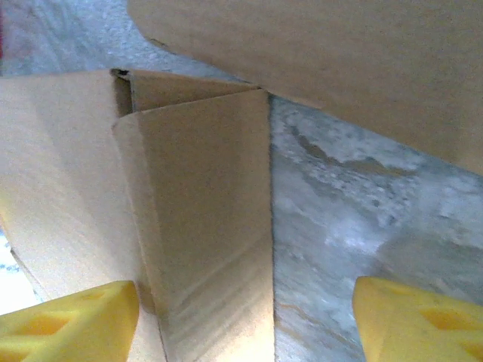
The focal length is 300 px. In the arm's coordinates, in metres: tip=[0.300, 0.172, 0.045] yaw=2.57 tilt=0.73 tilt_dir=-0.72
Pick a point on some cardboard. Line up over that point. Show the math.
Cardboard: pixel (393, 67)
Spot straight below the gripper: (298, 250)
Offset right in the picture ≈ 0.027 m
Offset up in the picture ≈ 0.066 m
Picture right, in the arm's axes = (cos(yaw), sin(yaw)) = (cos(2.57), sin(2.57)) = (-0.841, 0.541)
Picture up, in the arm's axes = (-sin(yaw), cos(yaw)) = (-0.541, -0.841)
Move = offset right × picture right + offset up × picture up = 0.027 × (-0.841, 0.541) + 0.066 × (-0.541, -0.841) = (-0.058, -0.041) m
New position = tip + move = (0.300, 0.172) + (-0.058, -0.041) = (0.242, 0.131) m
Distance to move = √((-0.058)² + (-0.041)²) = 0.071 m
Lined up already (within 0.02 m)? 0.071 ≥ 0.02, so no
